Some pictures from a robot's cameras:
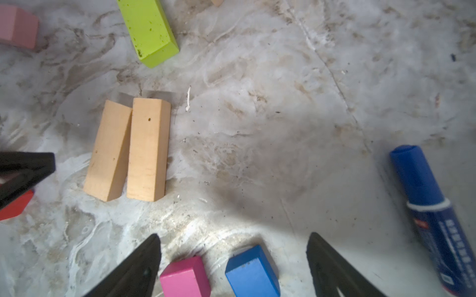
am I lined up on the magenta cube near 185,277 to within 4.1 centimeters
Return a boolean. false
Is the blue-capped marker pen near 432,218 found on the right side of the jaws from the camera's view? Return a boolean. true
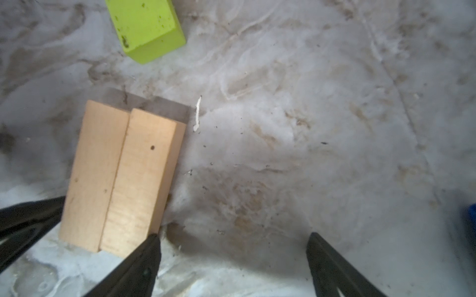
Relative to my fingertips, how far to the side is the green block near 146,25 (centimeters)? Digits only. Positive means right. -4.1
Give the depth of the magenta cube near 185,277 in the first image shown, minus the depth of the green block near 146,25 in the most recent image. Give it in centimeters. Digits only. 4.3
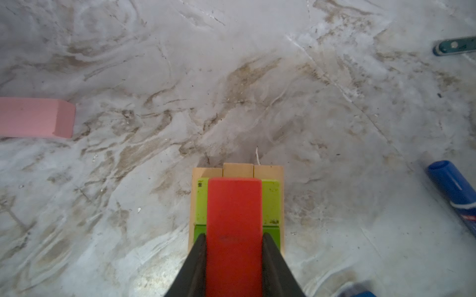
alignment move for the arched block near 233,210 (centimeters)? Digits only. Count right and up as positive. [+0.1, +2.0]
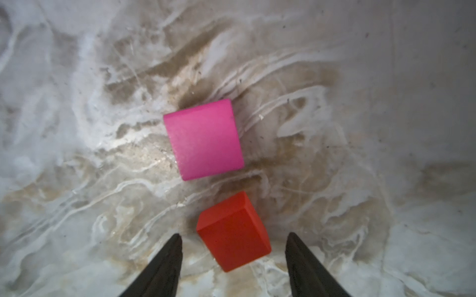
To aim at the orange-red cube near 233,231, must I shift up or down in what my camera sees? up
